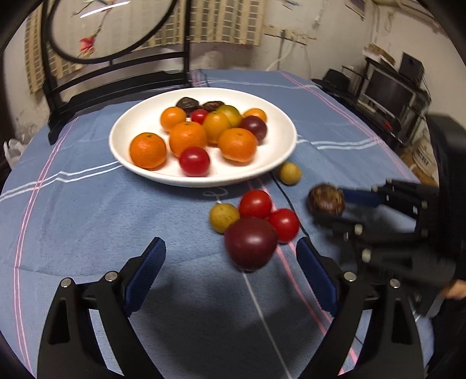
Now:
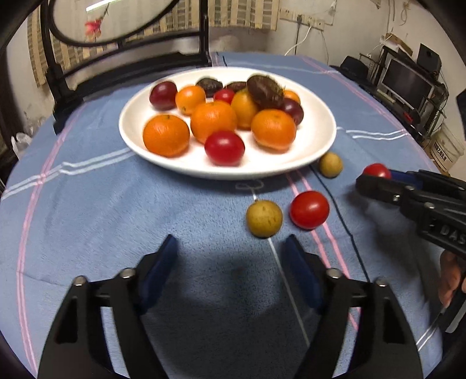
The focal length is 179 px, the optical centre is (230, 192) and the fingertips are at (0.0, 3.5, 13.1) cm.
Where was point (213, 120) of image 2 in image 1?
[186, 138]
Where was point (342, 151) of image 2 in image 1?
[304, 161]
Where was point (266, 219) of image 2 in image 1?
[223, 216]
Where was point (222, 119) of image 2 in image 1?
[193, 138]
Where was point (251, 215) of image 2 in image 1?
[212, 214]
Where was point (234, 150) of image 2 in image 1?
[202, 163]
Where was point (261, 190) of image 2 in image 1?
[225, 196]
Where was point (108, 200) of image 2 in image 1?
[99, 204]
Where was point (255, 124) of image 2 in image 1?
[221, 141]
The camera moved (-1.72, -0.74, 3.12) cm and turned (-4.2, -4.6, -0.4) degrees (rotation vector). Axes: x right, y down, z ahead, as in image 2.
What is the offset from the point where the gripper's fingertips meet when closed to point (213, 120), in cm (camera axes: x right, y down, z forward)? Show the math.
Match in image 1: (186, 138)
Lens distortion: too large to triangulate
Depth ≈ 14.8 cm
Right of the camera ≈ -1.4 cm
Down from the camera ≈ -6.3 cm
From the fingertips = (right, down, depth) - fingertips = (-1.4, -6.3, 14.8) - (0.0, 3.5, 13.1) = (-1.4, -9.8, 1.7) cm
Between the fingers? no
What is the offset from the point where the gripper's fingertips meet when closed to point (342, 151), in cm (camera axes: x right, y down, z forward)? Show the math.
Match in image 1: (304, 161)
Lens distortion: too large to triangulate
Depth ≈ 18.7 cm
Right of the camera ≈ 13.9 cm
Down from the camera ≈ -5.1 cm
From the fingertips = (right, down, depth) - fingertips = (13.9, -5.1, 18.7) - (0.0, 3.5, 13.1) = (13.9, -8.6, 5.6) cm
Between the fingers? no
